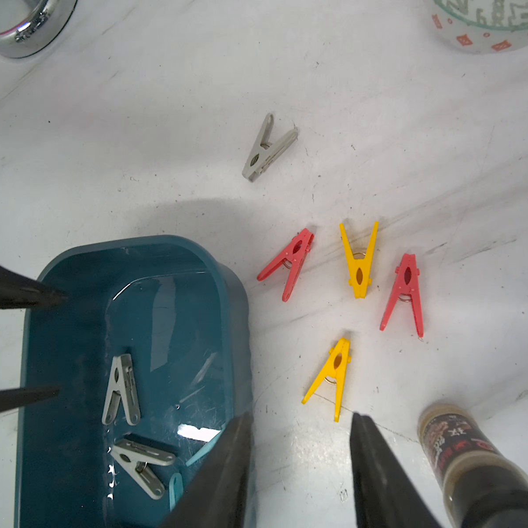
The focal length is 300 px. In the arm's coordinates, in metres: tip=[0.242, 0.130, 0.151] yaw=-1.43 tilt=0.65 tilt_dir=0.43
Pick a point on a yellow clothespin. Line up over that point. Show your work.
Yellow clothespin: pixel (333, 369)
Going straight down, the gripper lands at: (340, 367)
Gap right in the picture ≈ -0.005 m
Gap up in the picture ≈ -0.001 m
Picture right, in the arm's axes = (cos(yaw), sin(yaw)) = (cos(-1.43), sin(-1.43)) = (0.140, -0.990)
Picture up, in the arm's axes = (-sin(yaw), cos(yaw)) = (0.990, 0.140)
Move = gap right · picture right + gap up · picture up = -0.005 · (0.140, -0.990) + (-0.001) · (0.990, 0.140) = (-0.002, 0.005) m
Target = tip + move = (0.242, 0.130) + (-0.002, 0.005) = (0.240, 0.135) m
Distance to move = √((-0.002)² + 0.005²) = 0.005 m
Lined up before the move (within 0.02 m)? 0.005 < 0.02, so yes
